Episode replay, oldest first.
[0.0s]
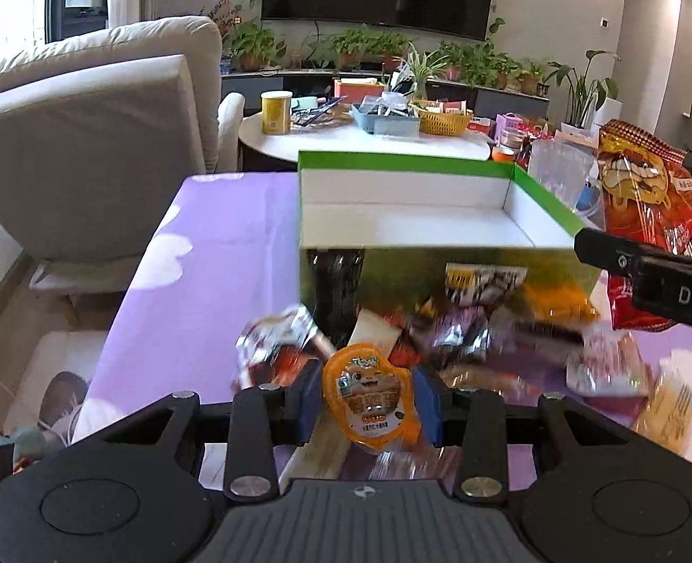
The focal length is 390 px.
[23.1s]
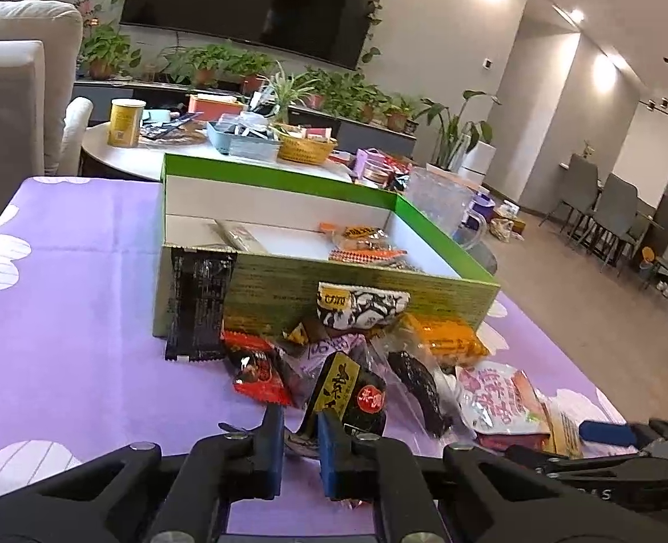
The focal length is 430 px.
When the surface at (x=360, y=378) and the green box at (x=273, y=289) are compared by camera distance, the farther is the green box at (x=273, y=289).
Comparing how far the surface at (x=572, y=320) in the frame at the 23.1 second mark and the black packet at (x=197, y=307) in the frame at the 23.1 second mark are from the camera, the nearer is the black packet at (x=197, y=307) in the frame at the 23.1 second mark.
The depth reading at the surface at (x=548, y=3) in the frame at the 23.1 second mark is three hundred eleven centimetres.
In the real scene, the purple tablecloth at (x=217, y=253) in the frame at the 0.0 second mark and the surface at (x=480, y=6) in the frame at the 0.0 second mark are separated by two hundred eighty-four centimetres, point to point.
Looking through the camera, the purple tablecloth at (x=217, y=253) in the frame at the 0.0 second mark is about thirty-six centimetres away.
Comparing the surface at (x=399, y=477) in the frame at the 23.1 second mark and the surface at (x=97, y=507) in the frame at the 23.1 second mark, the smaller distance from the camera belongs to the surface at (x=97, y=507) in the frame at the 23.1 second mark.
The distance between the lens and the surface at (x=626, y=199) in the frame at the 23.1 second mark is three hundred nineteen centimetres.
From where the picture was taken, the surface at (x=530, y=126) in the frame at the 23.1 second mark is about three hundred ninety-seven centimetres away.
